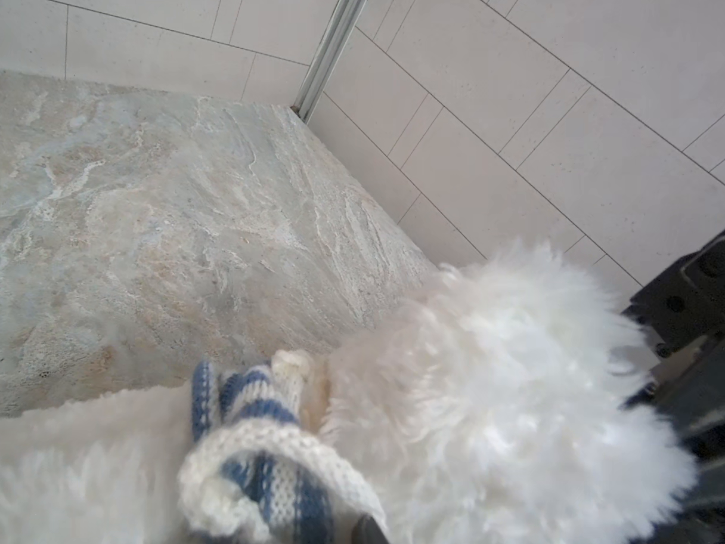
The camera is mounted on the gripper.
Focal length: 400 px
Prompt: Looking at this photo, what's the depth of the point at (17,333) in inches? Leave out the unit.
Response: 10.2

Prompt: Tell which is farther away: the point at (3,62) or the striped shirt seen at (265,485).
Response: point at (3,62)

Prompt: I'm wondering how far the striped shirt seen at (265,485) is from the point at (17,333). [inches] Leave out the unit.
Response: 11.7

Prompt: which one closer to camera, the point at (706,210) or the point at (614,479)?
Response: point at (614,479)

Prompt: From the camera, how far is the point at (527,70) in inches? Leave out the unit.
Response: 26.4

